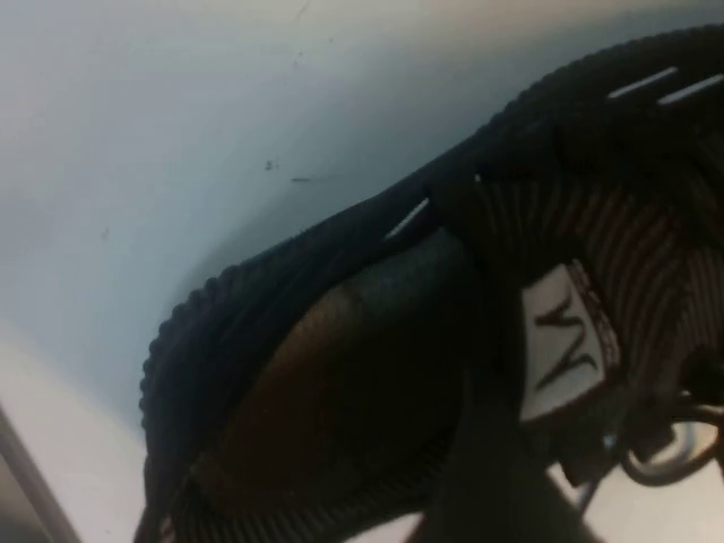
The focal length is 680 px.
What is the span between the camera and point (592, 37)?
23.1cm

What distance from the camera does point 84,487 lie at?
0.247 meters

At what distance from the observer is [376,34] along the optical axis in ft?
0.765

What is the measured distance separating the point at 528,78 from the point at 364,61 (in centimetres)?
5.6

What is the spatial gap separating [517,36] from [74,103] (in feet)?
0.504

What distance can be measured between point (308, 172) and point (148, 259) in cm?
6.4

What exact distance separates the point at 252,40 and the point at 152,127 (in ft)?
0.151

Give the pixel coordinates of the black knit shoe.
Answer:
(339, 341)

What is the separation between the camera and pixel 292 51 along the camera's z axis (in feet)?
0.770

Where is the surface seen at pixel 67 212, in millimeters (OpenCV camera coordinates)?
(-100, -24, 240)

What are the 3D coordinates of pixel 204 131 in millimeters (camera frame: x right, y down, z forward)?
(-51, -51, 237)

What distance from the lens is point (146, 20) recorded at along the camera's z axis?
0.772 feet

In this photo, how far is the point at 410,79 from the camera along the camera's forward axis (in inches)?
9.20

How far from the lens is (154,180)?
239 millimetres

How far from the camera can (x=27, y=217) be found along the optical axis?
24.1 cm
